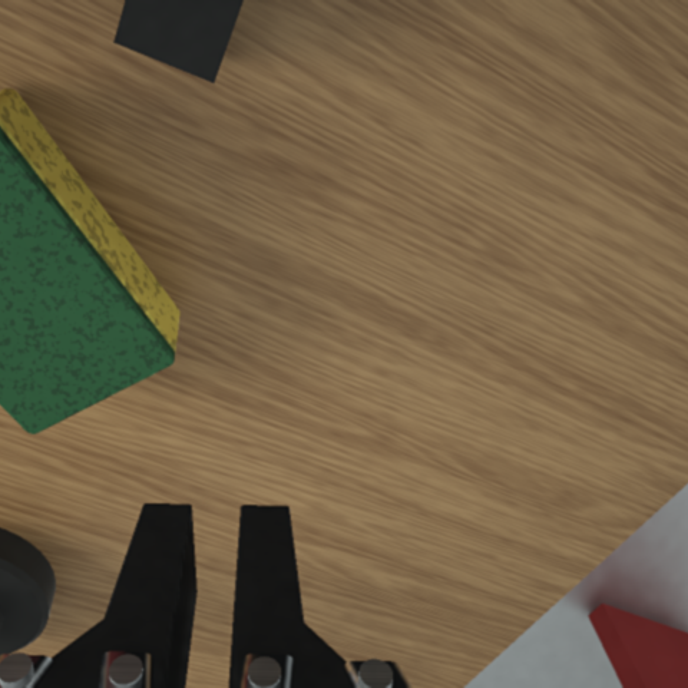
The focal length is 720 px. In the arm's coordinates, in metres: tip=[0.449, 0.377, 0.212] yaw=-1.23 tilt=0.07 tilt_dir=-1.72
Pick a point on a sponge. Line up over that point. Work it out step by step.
Sponge: at (10, 265)
Spot straight below the gripper: (223, 204)
Error right in the image ≈ -0.073 m
Error up in the image ≈ -0.006 m
Image right, in the arm's axes = (cos(yaw), sin(yaw)) = (cos(-1.23), sin(-1.23)) = (0.334, -0.942)
Image up, in the arm's axes = (-sin(yaw), cos(yaw)) = (0.942, 0.334)
Move = error right × image right + error up × image up = -0.073 × (0.334, -0.942) + (-0.006) × (0.942, 0.334) = (-0.030, 0.067) m
Target = tip + move = (0.449, 0.377) + (-0.030, 0.067) = (0.419, 0.444) m
Distance to move = √((-0.030)² + 0.067²) = 0.073 m
Lined up before the move (within 0.02 m)? 0.073 ≥ 0.02, so no
